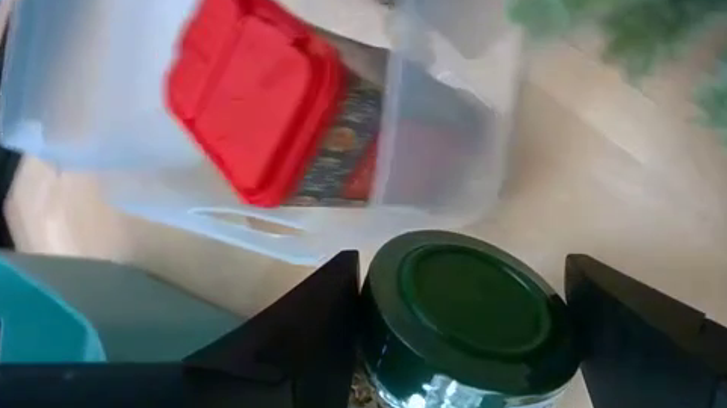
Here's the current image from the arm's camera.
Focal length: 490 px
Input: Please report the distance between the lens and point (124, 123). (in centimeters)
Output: ~35.3 cm.
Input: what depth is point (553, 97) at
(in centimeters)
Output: ~16.5 cm.
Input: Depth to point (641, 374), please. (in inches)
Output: ~2.8 in.
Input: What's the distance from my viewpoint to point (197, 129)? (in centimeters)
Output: ~14.6 cm.
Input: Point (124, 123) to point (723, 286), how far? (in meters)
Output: ~0.357 m.
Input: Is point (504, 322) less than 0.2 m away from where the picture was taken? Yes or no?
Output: Yes.
